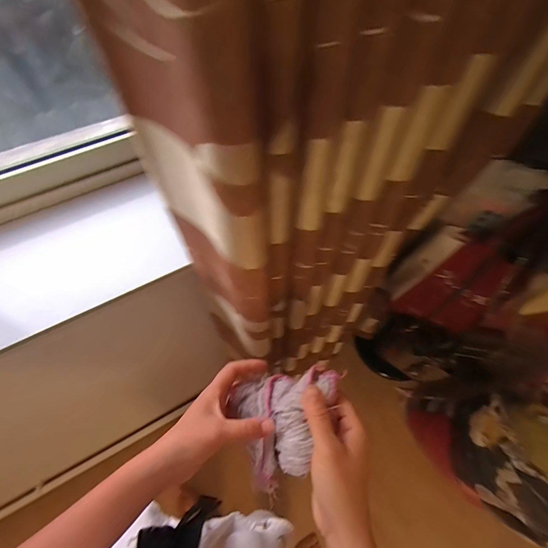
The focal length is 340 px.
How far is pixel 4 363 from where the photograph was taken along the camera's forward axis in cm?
52.5

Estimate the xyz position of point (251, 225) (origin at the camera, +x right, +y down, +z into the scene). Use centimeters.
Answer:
(-2.3, -4.9, 34.5)

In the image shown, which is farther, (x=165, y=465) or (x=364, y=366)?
(x=364, y=366)

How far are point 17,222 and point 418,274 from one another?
0.877m

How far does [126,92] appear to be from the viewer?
1.016 ft

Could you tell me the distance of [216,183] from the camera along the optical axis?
30.6cm

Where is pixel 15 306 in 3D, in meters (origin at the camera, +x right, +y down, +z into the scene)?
(-0.611, 0.077, 0.795)

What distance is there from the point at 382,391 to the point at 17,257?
1.362 m

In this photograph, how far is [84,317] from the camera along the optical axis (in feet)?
1.789

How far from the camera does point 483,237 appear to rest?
76.3 cm

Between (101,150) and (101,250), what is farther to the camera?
(101,250)

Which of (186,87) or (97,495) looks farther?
(97,495)

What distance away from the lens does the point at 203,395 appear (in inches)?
15.44

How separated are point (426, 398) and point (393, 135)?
3.935 ft

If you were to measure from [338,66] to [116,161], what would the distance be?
56.0 cm

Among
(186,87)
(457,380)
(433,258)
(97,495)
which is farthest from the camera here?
(457,380)

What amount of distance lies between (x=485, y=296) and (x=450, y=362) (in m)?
0.302

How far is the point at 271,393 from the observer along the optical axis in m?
0.392

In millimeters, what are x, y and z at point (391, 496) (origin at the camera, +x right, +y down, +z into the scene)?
(472, 897, 1358)

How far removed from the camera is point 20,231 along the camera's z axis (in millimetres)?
664

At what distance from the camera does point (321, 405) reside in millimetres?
332

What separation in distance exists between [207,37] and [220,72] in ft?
0.067

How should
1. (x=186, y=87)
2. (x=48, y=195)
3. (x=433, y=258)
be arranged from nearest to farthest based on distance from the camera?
(x=186, y=87)
(x=48, y=195)
(x=433, y=258)
